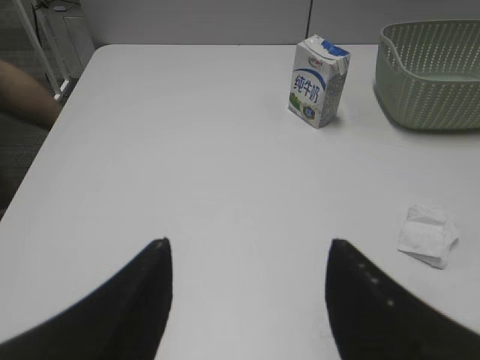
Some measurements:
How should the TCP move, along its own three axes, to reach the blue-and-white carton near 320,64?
The hand-frame displacement from the fingertips to the blue-and-white carton near 320,64 is 9.3 centimeters to the right, 3.4 centimeters up and 37.8 centimeters forward.
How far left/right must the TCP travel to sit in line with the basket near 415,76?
The left/right gap between the gripper fingers and the basket near 415,76 measures 20.4 centimeters to the right.
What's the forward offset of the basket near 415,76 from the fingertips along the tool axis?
In the pointing direction, the distance still to close between the jaws and the basket near 415,76 is 35.7 centimeters.
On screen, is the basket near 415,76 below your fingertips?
No.
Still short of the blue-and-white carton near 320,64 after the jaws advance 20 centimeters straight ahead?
Yes
